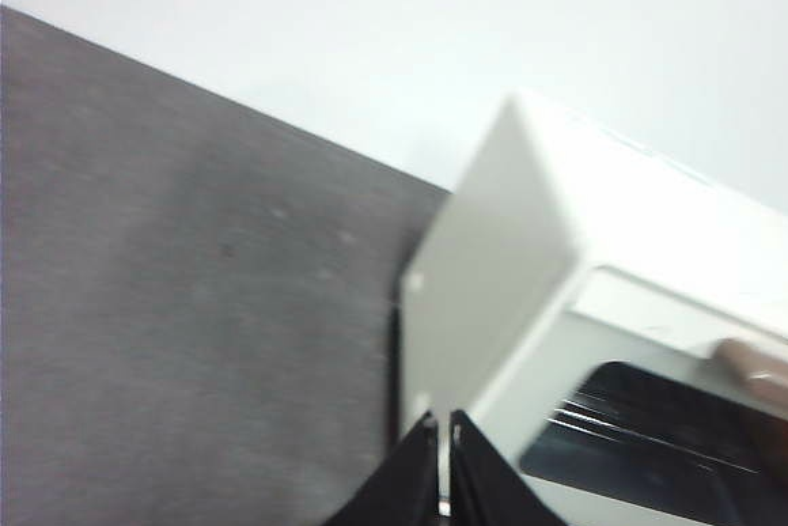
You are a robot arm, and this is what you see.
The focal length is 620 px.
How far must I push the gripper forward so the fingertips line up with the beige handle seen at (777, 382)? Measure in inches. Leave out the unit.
5.0
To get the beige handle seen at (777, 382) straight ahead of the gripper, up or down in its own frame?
down
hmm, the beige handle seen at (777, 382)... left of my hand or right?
right
